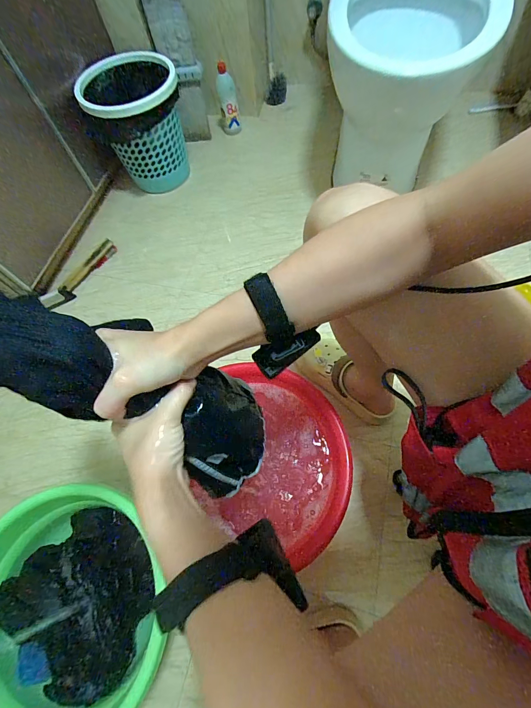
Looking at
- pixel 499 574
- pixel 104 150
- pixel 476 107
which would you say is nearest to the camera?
pixel 499 574

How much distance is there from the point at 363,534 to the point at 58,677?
544 mm

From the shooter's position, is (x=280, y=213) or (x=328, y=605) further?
(x=280, y=213)

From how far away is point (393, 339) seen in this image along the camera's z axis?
15.10 inches

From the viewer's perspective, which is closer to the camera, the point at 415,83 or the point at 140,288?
the point at 415,83

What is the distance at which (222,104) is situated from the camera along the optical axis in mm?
1097

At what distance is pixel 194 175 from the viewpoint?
1.052 m

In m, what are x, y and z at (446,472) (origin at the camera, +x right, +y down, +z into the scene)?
(0.191, 0.126, 0.336)

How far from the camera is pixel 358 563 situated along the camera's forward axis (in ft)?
1.968

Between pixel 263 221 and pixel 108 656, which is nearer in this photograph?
pixel 108 656

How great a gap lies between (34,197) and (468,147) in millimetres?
1391

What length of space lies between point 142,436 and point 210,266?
2.333 feet

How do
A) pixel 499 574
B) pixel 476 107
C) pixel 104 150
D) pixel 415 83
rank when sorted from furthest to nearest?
1. pixel 476 107
2. pixel 104 150
3. pixel 415 83
4. pixel 499 574

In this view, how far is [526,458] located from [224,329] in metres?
0.250

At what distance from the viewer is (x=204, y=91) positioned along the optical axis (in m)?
1.024

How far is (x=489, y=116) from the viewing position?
1.031 meters

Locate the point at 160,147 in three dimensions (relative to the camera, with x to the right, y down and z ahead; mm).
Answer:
(-296, -581, 892)

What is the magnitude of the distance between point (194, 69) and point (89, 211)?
52.1 centimetres

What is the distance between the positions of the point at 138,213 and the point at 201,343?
902 mm

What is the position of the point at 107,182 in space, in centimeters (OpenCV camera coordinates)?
(-47.8, -51.7, 95.9)

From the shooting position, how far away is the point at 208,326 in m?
0.272

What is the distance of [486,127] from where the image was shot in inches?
41.37

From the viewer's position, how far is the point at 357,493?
2.127ft
